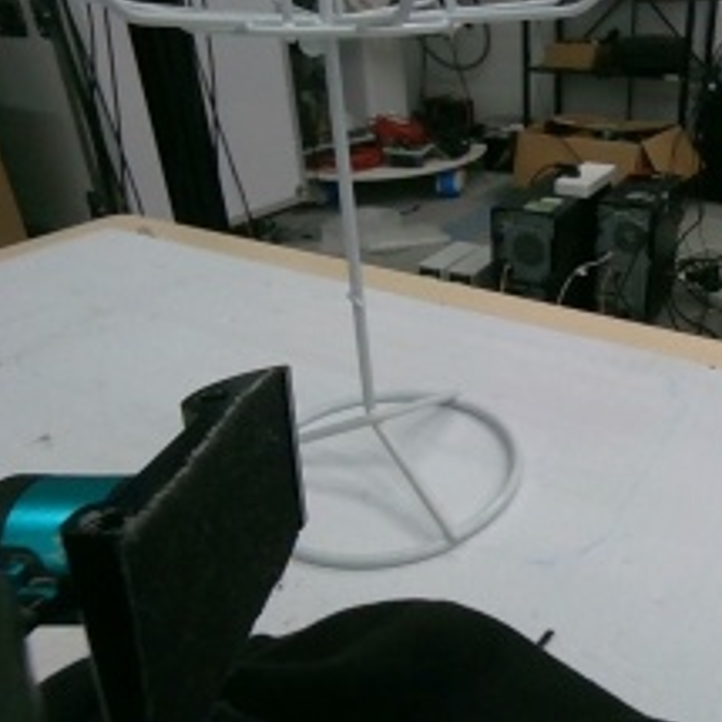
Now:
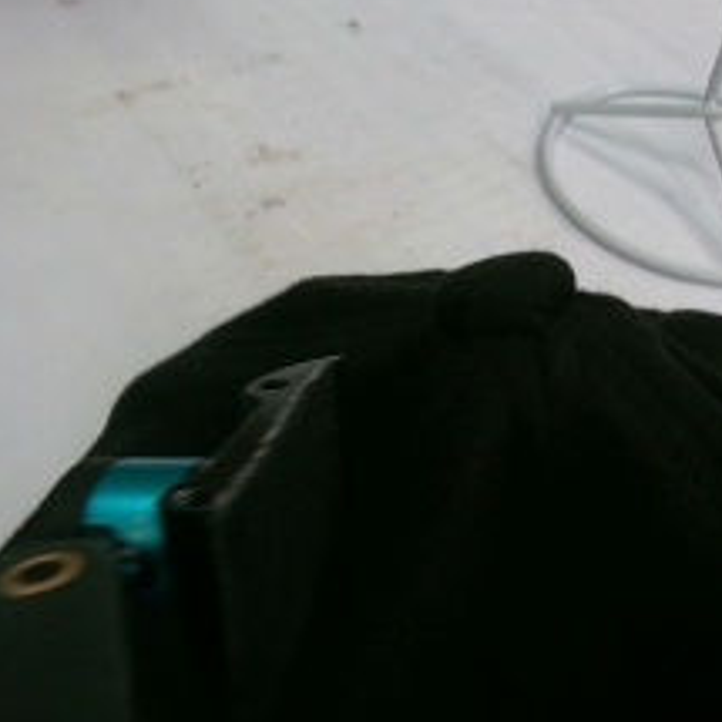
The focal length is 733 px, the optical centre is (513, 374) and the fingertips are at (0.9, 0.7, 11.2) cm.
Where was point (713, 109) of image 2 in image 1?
[375, 414]
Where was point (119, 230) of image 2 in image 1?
out of view
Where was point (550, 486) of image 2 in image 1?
out of view
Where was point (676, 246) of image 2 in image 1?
[377, 538]
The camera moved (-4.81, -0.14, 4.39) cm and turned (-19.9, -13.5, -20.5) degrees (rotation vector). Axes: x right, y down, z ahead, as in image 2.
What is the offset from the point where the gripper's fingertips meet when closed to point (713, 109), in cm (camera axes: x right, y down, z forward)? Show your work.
Same point in image 1: (375, 414)
Lens distortion: small
Corrected for the turn = (375, 414) rotated by (19.9, 13.5, 20.5) degrees = (586, 137)
Shift in x = 586 − 713 = -127 px
Pixels from centre = 586 − 513 = 73 px
Depth = (focal length × move right − pixels from centre × move ahead) ÷ shift = (733 × (-4.81) − 73 × 4.39) ÷ (-127) = (-3525.73 − 320.47) ÷ (-127) = -3846.2 ÷ (-127) = 30.3 cm
Right of the camera = (x − centre x) × depth ÷ focal length = (713 − 513) × 30.3 ÷ 733 = 8.3 cm
Down from the camera = (y − centre y) × depth ÷ focal length = (109 − 374) × 30.3 ÷ 733 = -11.0 cm
From the fingertips = (right, down, depth) − fingertips = (8.3, -11.0, 30.3) − (0.9, 0.7, 11.2) = (7.4, -11.7, 19.1) cm
Is that point where the fingertips would close? no
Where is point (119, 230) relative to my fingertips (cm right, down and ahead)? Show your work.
Same point in image 1: out of view, so can't triangulate
Estimated depth ≈ 26.0 cm
Right of the camera ≈ -14.1 cm
Down from the camera ≈ -5.2 cm
From the fingertips = (right, down, depth) − fingertips = (-14.1, -5.2, 26.0) − (0.9, 0.7, 11.2) = (-15.0, -5.9, 14.8) cm
Is that point where the fingertips would close? no
